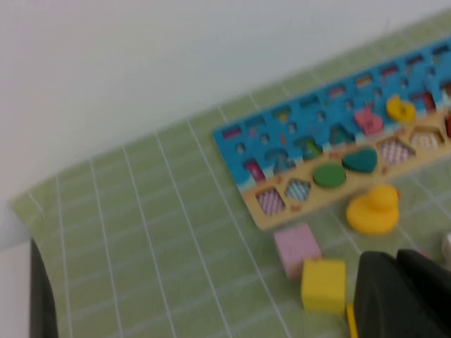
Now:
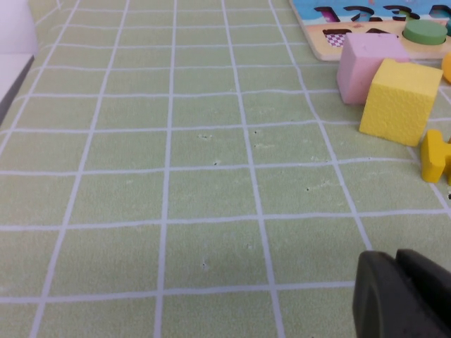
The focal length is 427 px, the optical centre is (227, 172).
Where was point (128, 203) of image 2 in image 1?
out of view
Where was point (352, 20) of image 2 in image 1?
[274, 171]
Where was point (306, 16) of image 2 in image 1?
[239, 179]
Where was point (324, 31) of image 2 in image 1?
[256, 195]
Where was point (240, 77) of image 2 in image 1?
[211, 274]
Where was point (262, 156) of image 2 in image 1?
out of view
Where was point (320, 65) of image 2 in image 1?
[264, 238]
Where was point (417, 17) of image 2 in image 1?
[321, 150]
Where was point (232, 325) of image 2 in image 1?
out of view
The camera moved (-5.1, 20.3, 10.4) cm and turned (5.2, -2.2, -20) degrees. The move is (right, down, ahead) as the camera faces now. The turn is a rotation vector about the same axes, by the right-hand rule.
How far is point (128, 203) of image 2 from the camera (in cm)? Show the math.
Match in image 1: out of view, so can't triangulate
Estimated depth ≈ 21.6 cm
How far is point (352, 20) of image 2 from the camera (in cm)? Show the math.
Match in image 1: (274, 171)
Lens distortion: small
With the camera's turn undone = (274, 171) rotated by (-5.2, 2.2, 20) degrees = (281, 228)
Parallax in y = 228 - 20 = 208 px
Pixels from centre = 228 - 172 = 56 px
Depth = (focal length × move down - pixels from centre × move ahead) / parallax = (427 × 20.3 - 56 × 10.4) / 208 = (8668.1 - 582.4) / 208 = 8085.7 / 208 = 38.9 cm
